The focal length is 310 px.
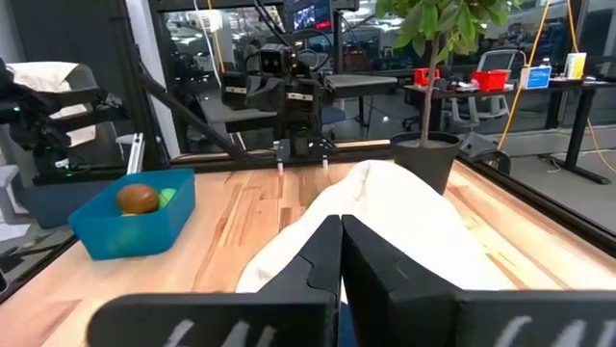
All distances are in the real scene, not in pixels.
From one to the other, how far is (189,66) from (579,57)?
12.186 ft

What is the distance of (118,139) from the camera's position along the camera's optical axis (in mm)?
1812

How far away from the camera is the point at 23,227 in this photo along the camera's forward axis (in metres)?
1.612

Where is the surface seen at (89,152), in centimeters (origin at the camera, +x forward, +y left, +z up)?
(171.7, 125.2, 11.7)

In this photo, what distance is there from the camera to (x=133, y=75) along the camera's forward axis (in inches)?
26.45

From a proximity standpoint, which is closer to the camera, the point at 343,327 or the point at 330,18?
the point at 343,327

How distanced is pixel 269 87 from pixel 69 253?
0.399m

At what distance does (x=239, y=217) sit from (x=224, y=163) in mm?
275

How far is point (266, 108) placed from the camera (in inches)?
21.55

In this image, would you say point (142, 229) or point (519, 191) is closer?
point (142, 229)

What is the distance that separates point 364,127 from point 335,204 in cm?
355.5

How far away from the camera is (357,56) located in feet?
12.288

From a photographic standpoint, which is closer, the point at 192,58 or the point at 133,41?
the point at 133,41

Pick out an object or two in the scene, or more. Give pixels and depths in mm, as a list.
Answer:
- tupperware (135, 229): 414 mm
- ball (138, 199): 484 mm

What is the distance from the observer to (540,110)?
12.845ft

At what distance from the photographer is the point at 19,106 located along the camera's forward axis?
66.3 centimetres

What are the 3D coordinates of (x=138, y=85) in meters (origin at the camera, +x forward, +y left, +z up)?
(0.681, 0.387, 0.195)

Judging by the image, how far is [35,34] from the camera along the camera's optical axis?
2494 millimetres
